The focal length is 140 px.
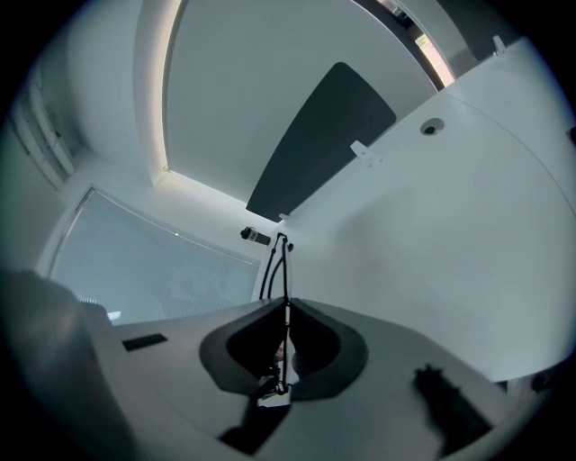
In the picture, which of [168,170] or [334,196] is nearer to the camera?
[334,196]

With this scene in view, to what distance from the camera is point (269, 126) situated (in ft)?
1.75

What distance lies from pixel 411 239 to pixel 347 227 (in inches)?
7.05

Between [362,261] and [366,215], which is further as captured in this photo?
[366,215]

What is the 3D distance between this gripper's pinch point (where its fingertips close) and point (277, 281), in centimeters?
56.1

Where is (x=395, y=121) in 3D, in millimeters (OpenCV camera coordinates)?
(325, -331, 281)

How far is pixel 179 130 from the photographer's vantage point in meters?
0.55

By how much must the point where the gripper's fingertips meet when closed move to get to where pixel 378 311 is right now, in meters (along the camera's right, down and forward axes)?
(0.175, 0.099, 0.098)

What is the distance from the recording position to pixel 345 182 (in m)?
0.45

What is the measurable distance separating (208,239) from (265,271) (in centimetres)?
48.0

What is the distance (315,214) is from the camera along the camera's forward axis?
55.6 cm

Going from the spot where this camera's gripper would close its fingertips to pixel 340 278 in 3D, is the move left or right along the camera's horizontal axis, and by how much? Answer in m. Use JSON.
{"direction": "right", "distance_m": 0.139}

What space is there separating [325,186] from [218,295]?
3.081 feet

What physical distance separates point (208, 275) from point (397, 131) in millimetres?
1205

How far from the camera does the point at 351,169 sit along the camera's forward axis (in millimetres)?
441

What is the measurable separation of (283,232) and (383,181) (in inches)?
23.06

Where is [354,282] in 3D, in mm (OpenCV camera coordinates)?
(150, 120, 283)

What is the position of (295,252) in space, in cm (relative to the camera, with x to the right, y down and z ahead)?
(3.1, 9.9, 58.6)

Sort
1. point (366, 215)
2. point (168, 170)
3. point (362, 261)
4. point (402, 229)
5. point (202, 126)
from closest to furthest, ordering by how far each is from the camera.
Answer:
point (402, 229), point (362, 261), point (366, 215), point (202, 126), point (168, 170)

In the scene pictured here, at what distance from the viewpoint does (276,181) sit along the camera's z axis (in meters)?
0.60

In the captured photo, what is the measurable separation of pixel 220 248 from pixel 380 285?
3.193 feet

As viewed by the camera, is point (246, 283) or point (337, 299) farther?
point (246, 283)

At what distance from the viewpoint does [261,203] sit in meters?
0.77

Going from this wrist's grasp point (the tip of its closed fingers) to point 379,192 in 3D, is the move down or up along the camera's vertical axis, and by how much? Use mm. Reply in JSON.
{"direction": "up", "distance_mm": 150}

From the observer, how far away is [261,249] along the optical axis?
1.06m

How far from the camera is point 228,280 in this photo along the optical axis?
0.88 metres

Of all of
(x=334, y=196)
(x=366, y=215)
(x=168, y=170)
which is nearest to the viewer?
(x=366, y=215)
